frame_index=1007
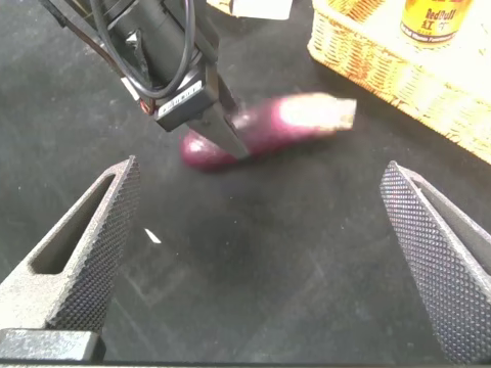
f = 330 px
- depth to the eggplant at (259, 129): 31cm
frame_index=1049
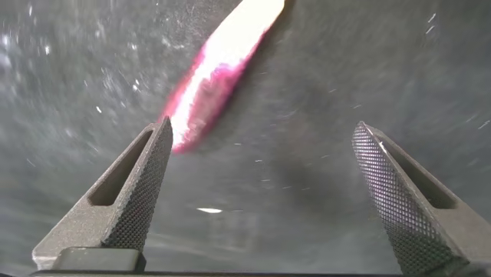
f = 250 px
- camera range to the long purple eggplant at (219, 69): 19cm
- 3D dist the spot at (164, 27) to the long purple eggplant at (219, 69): 7cm
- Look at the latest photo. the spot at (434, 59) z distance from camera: 18cm
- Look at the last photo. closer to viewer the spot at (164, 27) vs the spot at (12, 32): The spot at (164, 27)
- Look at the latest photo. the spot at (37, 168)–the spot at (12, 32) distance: 16cm
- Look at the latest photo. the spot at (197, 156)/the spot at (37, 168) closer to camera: The spot at (197, 156)
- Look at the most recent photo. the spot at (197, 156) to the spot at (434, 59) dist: 21cm
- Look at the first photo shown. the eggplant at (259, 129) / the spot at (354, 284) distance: 16cm
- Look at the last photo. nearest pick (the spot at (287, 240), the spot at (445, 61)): The spot at (445, 61)
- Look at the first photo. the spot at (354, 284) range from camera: 29cm
